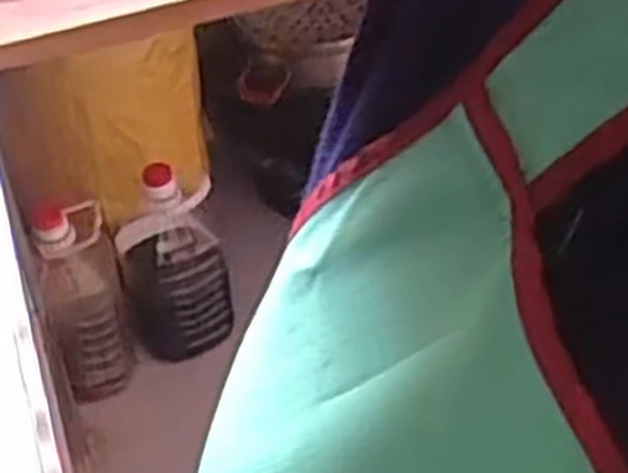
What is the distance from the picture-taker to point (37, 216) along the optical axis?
145.7 centimetres

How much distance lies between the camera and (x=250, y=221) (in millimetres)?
1681

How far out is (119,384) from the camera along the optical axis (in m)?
1.616

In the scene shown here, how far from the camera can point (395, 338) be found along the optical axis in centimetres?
23.0

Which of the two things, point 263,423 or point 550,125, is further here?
point 263,423

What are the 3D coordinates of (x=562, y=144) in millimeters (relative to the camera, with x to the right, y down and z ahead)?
(45, -17, 203)

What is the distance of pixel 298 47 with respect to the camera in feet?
5.123

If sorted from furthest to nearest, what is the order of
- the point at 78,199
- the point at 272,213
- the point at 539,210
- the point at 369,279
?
the point at 272,213 > the point at 78,199 > the point at 369,279 > the point at 539,210

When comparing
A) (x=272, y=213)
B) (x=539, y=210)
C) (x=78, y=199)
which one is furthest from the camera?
(x=272, y=213)

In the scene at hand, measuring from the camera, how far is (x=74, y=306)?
4.914ft

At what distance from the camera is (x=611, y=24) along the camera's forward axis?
7.76 inches

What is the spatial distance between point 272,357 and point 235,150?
146.0 centimetres

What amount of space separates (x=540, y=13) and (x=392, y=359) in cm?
7.5

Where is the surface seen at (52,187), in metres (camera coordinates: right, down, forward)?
(-0.361, -0.068, 1.460)

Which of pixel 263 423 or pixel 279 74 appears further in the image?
pixel 279 74

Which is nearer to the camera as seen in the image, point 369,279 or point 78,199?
point 369,279

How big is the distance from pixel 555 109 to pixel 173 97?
136.9 cm

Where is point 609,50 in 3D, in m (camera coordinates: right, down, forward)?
(0.052, -0.033, 0.198)

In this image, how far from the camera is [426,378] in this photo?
21.7cm

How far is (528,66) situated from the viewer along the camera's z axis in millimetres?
208

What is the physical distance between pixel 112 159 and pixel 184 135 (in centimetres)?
11.7

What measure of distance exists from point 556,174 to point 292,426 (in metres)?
0.086

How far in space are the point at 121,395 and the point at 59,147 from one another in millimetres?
395
